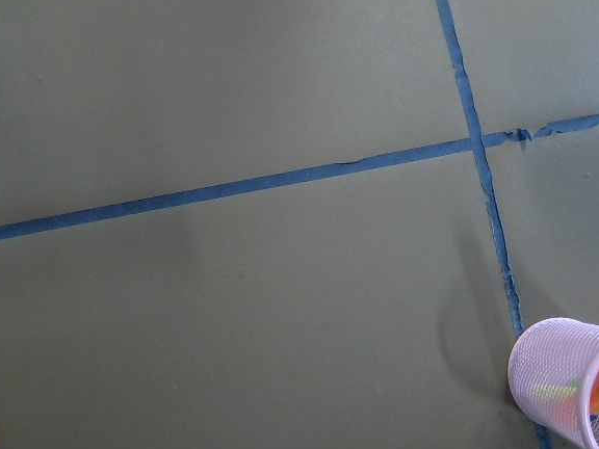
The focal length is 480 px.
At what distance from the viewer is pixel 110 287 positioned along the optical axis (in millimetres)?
360

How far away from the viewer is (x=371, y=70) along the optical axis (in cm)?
38.0

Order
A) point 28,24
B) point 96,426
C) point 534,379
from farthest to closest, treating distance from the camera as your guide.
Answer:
1. point 28,24
2. point 96,426
3. point 534,379

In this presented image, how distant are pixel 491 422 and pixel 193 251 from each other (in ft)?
0.838

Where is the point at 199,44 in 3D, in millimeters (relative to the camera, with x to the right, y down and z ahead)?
(-78, -141, 379)

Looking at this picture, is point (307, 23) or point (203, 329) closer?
point (203, 329)

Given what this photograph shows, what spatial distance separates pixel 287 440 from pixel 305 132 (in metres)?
0.230

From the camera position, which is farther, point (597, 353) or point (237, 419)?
point (237, 419)

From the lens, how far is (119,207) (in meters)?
0.366

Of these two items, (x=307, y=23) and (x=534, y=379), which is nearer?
(x=534, y=379)

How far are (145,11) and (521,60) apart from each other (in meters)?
0.300

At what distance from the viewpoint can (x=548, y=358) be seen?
0.321 meters

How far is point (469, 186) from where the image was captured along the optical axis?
373mm

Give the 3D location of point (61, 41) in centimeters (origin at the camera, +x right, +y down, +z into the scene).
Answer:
(-18.4, -14.3, 37.7)

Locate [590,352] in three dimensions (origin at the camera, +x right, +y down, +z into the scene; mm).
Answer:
(174, 77, 287)

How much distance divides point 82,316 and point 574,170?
391mm

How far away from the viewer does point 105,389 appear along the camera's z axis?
0.353 metres

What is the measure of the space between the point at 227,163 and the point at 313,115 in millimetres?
76

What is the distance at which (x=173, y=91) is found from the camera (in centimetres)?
37.5

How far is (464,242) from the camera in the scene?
0.368 meters

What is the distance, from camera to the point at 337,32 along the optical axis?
1.254ft

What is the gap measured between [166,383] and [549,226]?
312 mm

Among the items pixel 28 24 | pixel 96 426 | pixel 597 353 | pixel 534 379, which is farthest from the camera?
pixel 28 24
